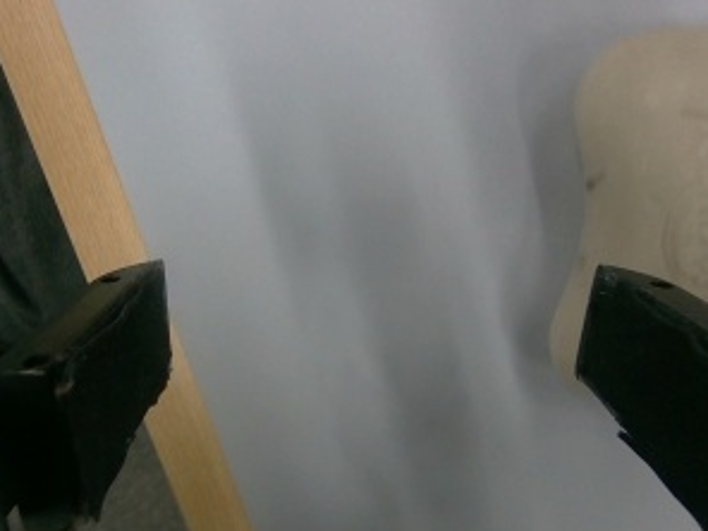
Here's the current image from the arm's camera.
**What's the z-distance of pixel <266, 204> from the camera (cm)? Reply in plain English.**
In this image, the depth of pixel <266, 204> is roughly 15.3 cm.

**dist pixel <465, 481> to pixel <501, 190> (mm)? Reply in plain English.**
The Euclidean distance from pixel <465, 481> to pixel <501, 190> measures 94 mm.

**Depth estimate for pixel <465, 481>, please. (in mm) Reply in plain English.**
Relative to the camera, pixel <465, 481> sits at a depth of 170 mm.

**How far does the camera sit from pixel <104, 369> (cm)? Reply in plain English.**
The range from the camera to pixel <104, 369> is 5.9 cm.

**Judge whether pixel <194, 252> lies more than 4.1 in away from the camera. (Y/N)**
Y

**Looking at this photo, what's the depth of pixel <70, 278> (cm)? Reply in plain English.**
From the viewpoint of this photo, pixel <70, 278> is 21.8 cm away.

